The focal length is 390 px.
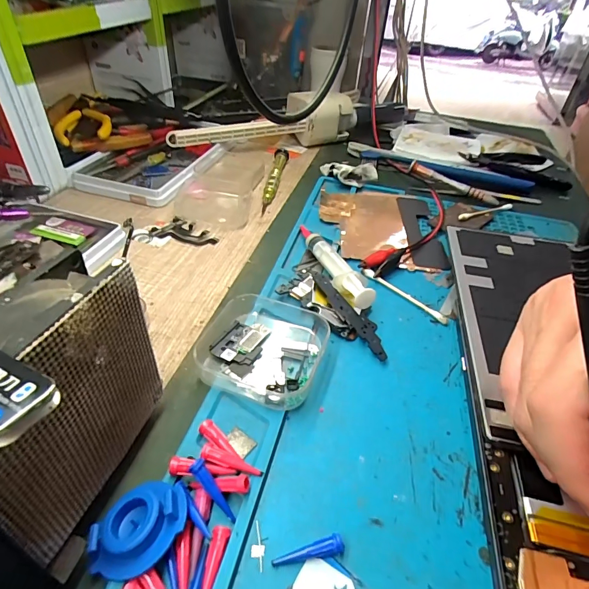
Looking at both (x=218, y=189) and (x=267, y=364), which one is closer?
(x=267, y=364)

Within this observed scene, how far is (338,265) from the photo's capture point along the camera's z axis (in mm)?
266

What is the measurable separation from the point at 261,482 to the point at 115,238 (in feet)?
0.707

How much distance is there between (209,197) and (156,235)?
0.237ft

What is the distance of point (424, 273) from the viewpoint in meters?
0.291

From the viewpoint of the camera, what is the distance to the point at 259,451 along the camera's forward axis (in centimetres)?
17.7

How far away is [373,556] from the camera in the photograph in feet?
0.497

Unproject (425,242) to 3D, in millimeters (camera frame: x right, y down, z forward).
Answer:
(106, -42, 315)

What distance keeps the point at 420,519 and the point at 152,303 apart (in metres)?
0.195

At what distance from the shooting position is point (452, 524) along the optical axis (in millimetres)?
162

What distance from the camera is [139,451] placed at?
0.588 ft

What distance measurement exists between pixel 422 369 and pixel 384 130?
39.7 cm

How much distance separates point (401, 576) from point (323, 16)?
62.7cm

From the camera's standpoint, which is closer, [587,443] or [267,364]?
[587,443]

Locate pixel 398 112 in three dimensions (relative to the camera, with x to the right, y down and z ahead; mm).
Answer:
(133, -231, 495)

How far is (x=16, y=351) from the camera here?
10.7 centimetres

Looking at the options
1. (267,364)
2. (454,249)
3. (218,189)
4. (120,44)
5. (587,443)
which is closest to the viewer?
(587,443)

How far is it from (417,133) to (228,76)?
322mm

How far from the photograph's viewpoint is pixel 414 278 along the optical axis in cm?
28.6

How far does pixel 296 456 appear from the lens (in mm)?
179

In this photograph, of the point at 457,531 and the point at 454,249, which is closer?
the point at 457,531

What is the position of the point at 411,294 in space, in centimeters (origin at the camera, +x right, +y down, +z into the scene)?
(8.2, 0.0, 27.3)

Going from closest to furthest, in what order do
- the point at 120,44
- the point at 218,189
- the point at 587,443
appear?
the point at 587,443 → the point at 218,189 → the point at 120,44
